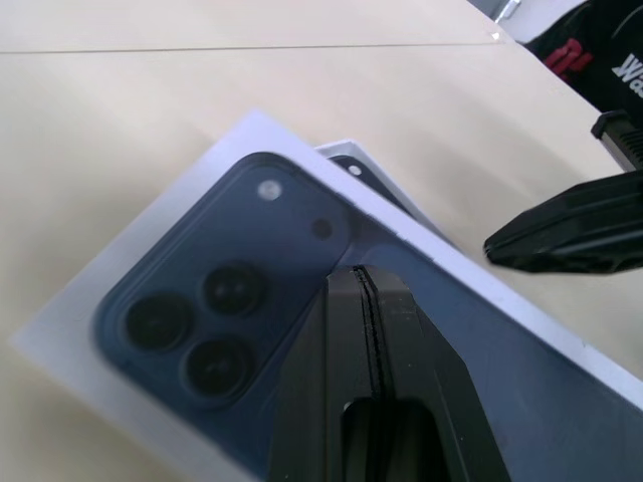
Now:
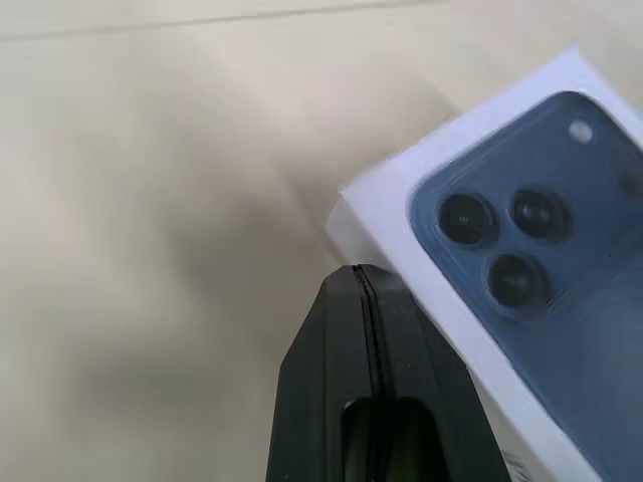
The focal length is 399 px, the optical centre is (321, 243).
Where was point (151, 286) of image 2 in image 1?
out of view
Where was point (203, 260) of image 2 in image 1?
[52, 256]
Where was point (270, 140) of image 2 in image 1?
[129, 151]
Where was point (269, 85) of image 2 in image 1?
[131, 105]
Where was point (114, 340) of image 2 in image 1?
out of view
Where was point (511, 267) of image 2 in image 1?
moved
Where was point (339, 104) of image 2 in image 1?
[199, 123]
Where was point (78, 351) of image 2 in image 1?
out of view
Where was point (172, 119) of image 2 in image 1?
[25, 131]
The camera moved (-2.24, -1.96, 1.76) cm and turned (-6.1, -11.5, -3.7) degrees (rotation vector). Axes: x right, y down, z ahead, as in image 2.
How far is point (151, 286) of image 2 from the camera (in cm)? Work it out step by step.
In image 1: out of view, so can't triangulate
Depth: about 11.2 cm
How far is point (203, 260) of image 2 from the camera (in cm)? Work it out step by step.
In image 1: (52, 256)
Lens distortion: small
Corrected for the turn = (52, 256) rotated by (6.1, 11.5, 3.7) degrees = (156, 201)
Disparity in y = 201 - 260 = -59 px
Pixels from centre = 201 - 243 = -42 px
Depth = (focal length * move down - pixels from centre * move ahead) / disparity = (399 * (-1.96) - (-42) * 1.76) / (-59) = (-782.04 - (-73.92)) / (-59) = -708.12 / (-59) = 12.0 cm
